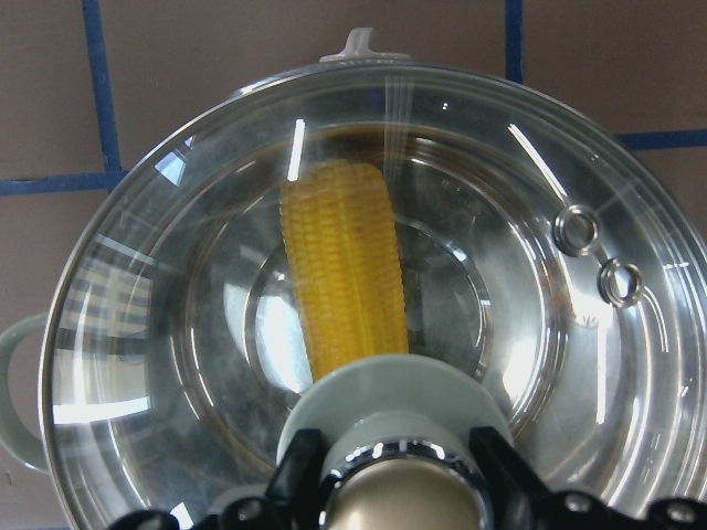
Q1. Quick check: how far is pixel (228,303) from pixel (457,480) in meters? Format: JSON
A1. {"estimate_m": 0.157}

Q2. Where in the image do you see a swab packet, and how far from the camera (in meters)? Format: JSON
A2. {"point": null, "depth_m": null}

Q3. Find the corn. Give the pixel, then the depth in meters. Format: JSON
A3. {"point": [341, 276], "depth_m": 0.219}

